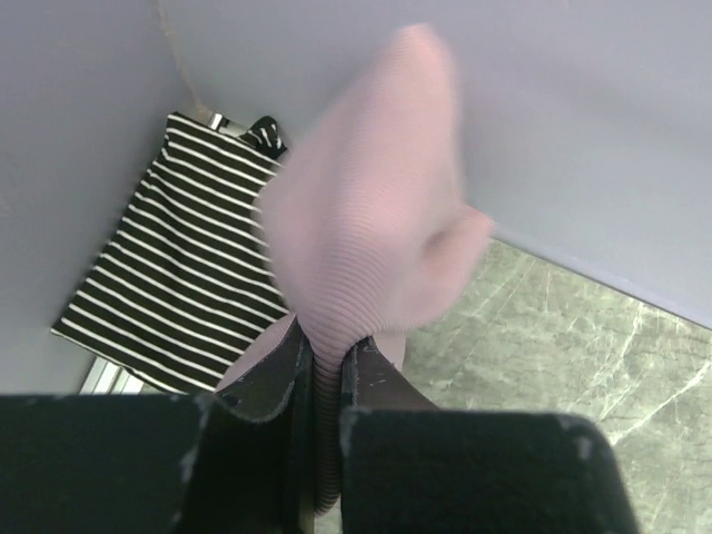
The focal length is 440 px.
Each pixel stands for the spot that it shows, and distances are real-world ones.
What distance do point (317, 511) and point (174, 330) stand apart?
0.23 m

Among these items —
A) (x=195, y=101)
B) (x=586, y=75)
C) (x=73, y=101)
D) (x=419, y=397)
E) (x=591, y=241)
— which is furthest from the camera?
(x=195, y=101)

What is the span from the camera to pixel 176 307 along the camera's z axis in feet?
0.98

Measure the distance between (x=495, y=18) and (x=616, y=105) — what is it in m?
0.06

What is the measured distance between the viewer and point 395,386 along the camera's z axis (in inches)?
3.32

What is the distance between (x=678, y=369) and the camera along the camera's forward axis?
0.35 metres

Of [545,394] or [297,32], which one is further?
[545,394]

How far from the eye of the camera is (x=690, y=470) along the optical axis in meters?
0.34

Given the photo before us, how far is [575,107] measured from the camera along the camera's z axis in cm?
19.0

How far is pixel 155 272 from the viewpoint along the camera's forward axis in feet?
0.99

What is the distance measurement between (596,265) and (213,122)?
324 millimetres

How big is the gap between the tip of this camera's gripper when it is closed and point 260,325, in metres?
0.17

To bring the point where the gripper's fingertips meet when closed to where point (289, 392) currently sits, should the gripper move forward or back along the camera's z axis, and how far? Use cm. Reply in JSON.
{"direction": "back", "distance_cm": 6.9}

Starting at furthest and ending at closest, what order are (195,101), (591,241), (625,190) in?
(195,101)
(591,241)
(625,190)

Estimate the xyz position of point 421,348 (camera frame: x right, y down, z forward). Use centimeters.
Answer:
(5.0, 6.0, 33.0)

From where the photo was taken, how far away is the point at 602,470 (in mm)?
31

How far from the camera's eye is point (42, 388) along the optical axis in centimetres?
28.3

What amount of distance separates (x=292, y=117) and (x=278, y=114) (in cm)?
1.1

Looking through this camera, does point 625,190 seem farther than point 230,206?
No

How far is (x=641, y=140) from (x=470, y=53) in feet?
0.28

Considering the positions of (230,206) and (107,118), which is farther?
(230,206)

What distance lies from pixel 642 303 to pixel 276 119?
1.072ft

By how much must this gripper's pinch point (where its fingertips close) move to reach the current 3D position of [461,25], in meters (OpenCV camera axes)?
(0.049, -0.116, 0.025)

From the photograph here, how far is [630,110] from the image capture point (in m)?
0.18

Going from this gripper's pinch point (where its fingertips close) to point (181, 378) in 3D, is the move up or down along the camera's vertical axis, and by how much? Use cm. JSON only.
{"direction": "down", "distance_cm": 5.4}

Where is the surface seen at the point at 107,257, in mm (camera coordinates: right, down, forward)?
(-169, -8, 295)

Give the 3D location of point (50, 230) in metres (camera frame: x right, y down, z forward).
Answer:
(-0.165, -0.021, 0.233)
